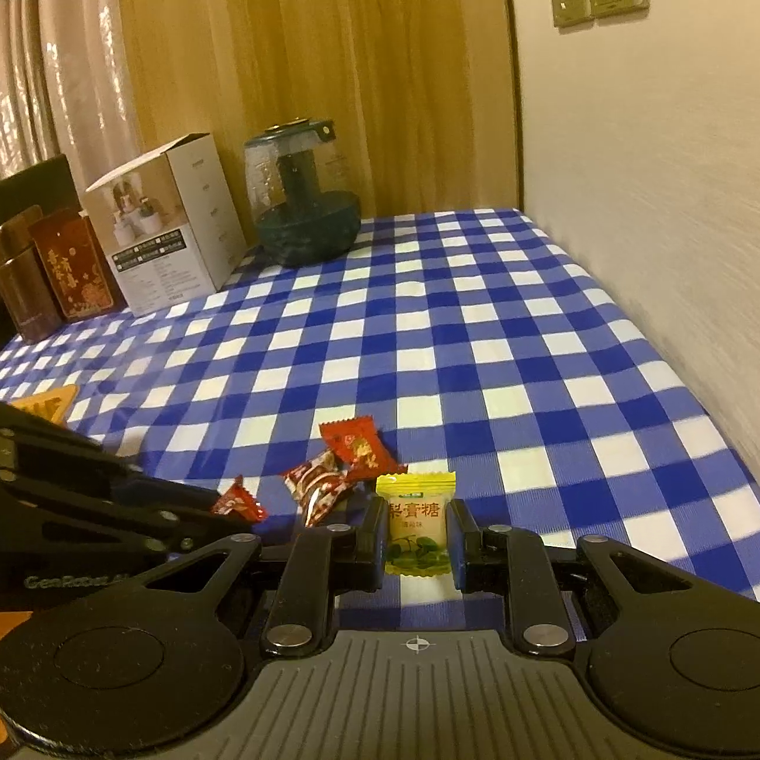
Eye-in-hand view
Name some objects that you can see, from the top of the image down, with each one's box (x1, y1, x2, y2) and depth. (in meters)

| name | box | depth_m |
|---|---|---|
| glass jar | [244, 119, 361, 267] | 0.429 |
| white cardboard box | [82, 133, 247, 316] | 0.391 |
| red candy packet | [320, 416, 407, 482] | 0.232 |
| red candy packet | [282, 449, 353, 527] | 0.215 |

